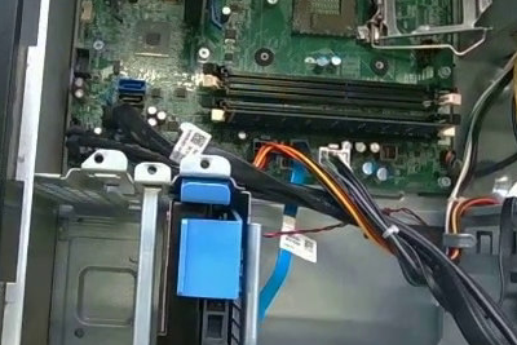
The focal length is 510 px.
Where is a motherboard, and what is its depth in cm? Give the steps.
Position in the image: (260, 8)
Opposite edges: (79, 5), (455, 37)
Size in the image = sqrt((455 - 79)**2 + (37 - 5)**2) = 377 px
True size ~ 23.6 cm
Depth = focal length * true size / size in the image = 510 * 23.6 / 377 = 31.9 cm
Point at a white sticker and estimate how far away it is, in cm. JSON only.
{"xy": [194, 138], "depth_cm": 24.7}
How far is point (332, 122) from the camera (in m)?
0.30
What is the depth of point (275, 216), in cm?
27.6
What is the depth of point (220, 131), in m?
0.32
